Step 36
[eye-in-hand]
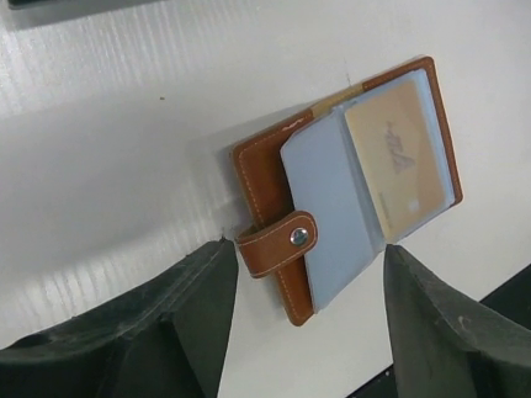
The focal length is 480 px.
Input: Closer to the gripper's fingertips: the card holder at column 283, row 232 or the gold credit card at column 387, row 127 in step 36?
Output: The card holder
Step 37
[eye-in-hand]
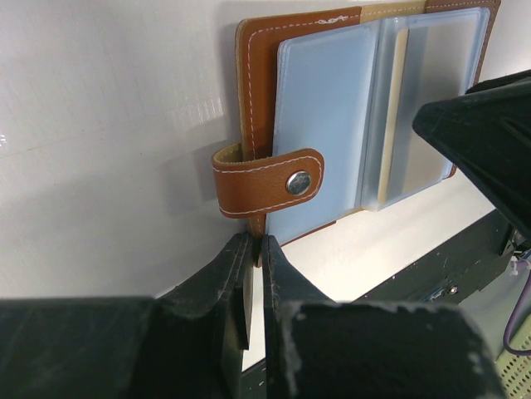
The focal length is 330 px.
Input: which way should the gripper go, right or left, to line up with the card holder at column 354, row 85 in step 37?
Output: Right
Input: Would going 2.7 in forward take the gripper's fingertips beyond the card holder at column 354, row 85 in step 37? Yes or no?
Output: Yes
